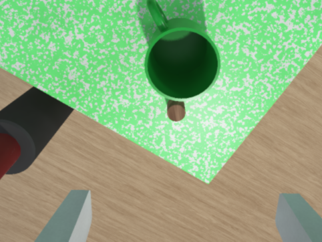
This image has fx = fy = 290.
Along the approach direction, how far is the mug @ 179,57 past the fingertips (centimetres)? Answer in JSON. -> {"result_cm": 29.4}
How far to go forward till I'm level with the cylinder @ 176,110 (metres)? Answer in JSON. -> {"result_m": 0.268}
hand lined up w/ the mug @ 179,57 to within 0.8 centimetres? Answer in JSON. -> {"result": false}
